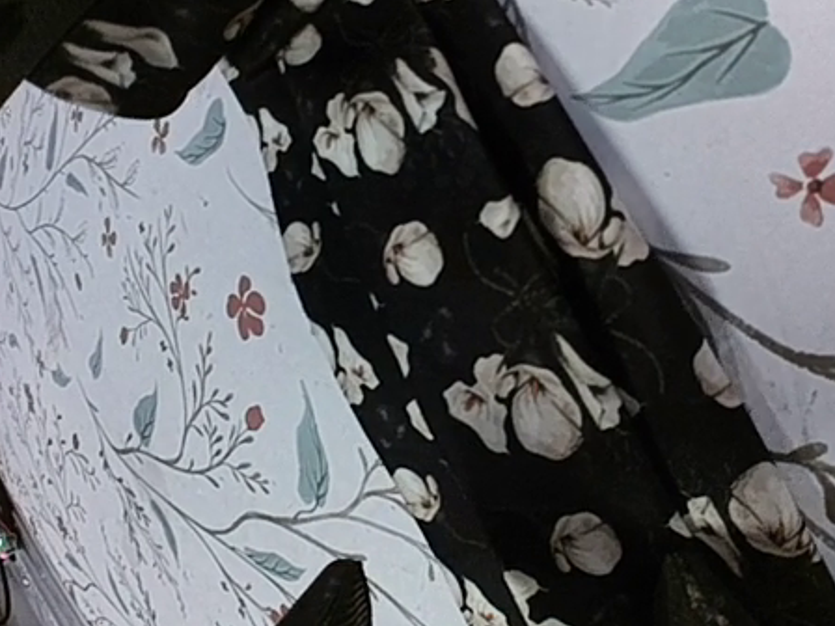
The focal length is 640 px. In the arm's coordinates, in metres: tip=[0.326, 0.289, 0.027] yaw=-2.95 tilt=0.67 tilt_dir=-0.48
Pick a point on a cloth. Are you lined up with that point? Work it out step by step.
Cloth: pixel (535, 386)
Spot straight below the gripper: (539, 559)
Error right in the image ≈ -0.001 m
Error up in the image ≈ 0.031 m
Image right, in the arm's axes = (cos(yaw), sin(yaw)) = (cos(-2.95), sin(-2.95)) = (-0.982, -0.190)
Image up, in the arm's axes = (-sin(yaw), cos(yaw)) = (0.190, -0.982)
Move = error right × image right + error up × image up = -0.001 × (-0.982, -0.190) + 0.031 × (0.190, -0.982) = (0.007, -0.030) m
Target = tip + move = (0.326, 0.289) + (0.007, -0.030) = (0.333, 0.259) m
Length of the move = √(0.007² + (-0.030)²) = 0.031 m
Lined up (within 0.02 m)? 0.031 ≥ 0.02, so no
